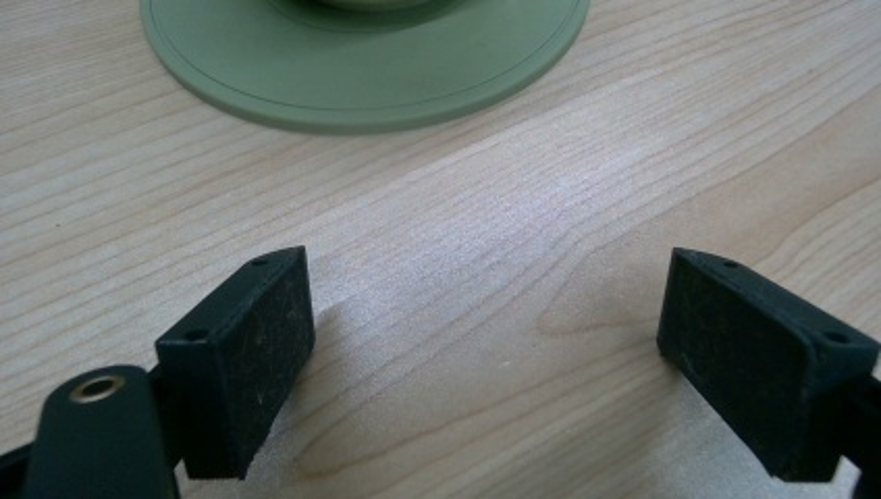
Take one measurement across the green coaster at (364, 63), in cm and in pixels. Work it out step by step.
True size: about 12.0 cm
Edge pixels: (165, 67), (549, 67)
Size in the image = 549 - 165 = 384 px
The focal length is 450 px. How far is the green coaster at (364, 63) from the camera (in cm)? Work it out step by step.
Depth = focal length * true size / size in the image = 450 * 12.0 / 384 = 14.1 cm
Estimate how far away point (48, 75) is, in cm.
14.2
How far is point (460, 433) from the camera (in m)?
0.093
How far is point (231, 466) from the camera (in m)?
0.064
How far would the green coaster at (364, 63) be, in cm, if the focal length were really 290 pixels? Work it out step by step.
Depth = focal length * true size / size in the image = 290 * 12.0 / 384 = 9.1 cm
